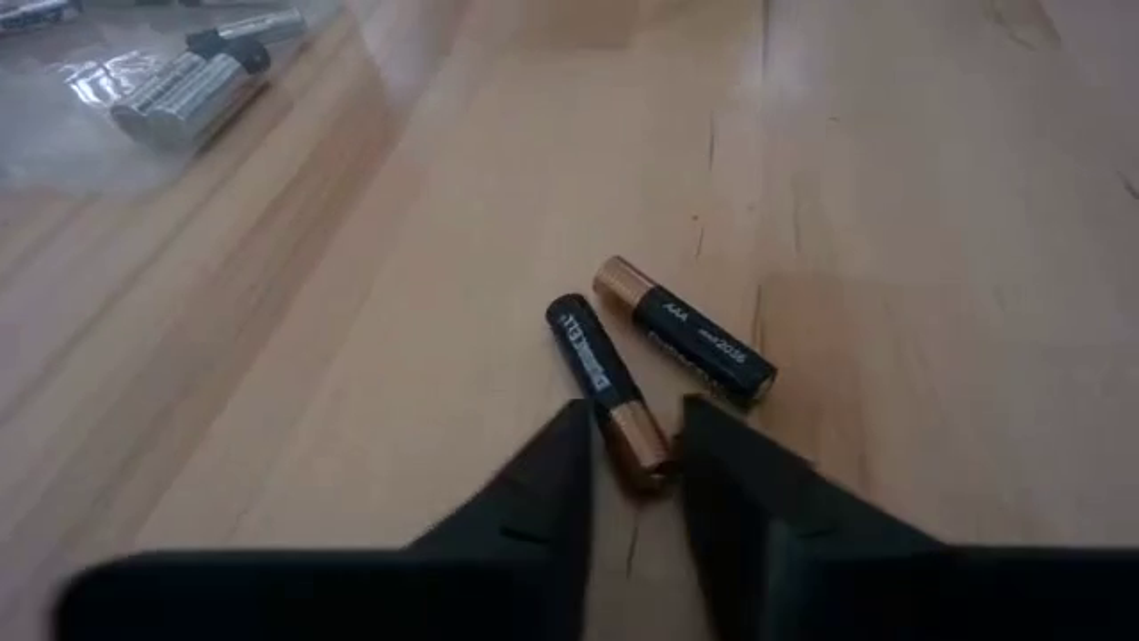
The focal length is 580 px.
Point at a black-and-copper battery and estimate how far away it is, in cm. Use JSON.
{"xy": [718, 357], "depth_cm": 10.9}
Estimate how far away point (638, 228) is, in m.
0.15
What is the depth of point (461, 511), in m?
0.07
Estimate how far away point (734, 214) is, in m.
0.15
